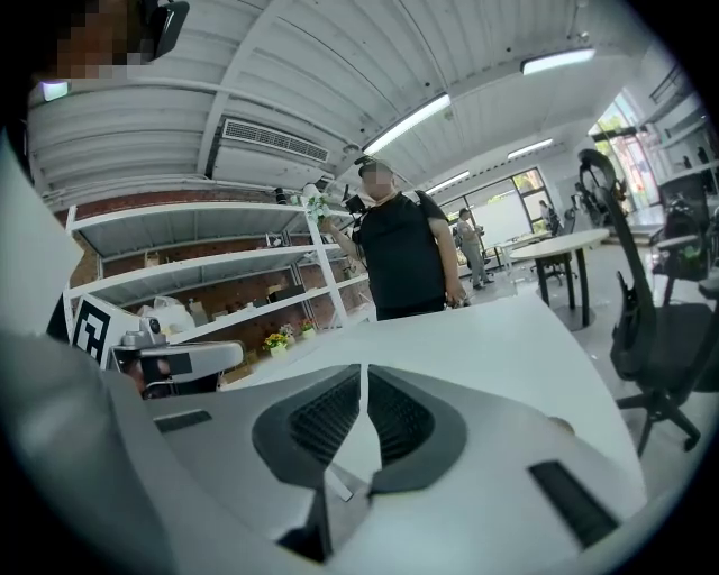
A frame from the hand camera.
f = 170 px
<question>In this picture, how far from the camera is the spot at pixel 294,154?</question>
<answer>1.61 meters</answer>
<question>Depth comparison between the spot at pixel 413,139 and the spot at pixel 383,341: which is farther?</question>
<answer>The spot at pixel 413,139</answer>
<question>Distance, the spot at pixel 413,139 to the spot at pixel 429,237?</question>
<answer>2.62 meters</answer>
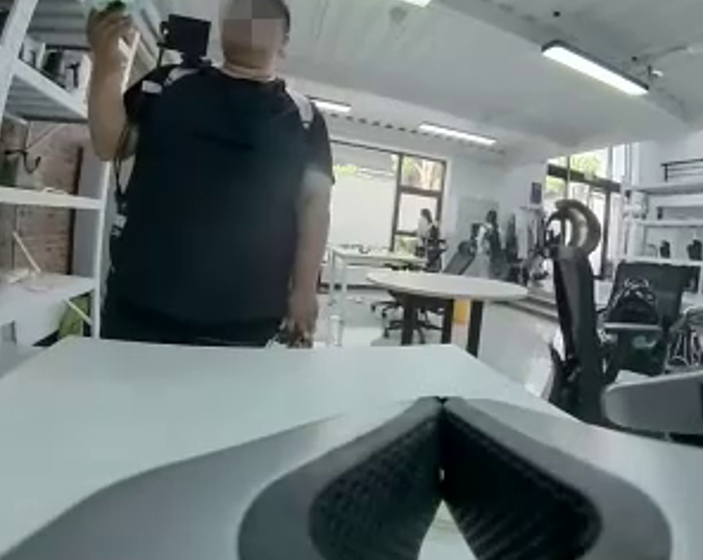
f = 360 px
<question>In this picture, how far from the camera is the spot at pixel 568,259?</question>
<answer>0.84 meters</answer>
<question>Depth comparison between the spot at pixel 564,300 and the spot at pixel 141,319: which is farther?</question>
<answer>The spot at pixel 564,300</answer>
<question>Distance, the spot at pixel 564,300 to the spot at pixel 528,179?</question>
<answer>3.89 meters</answer>
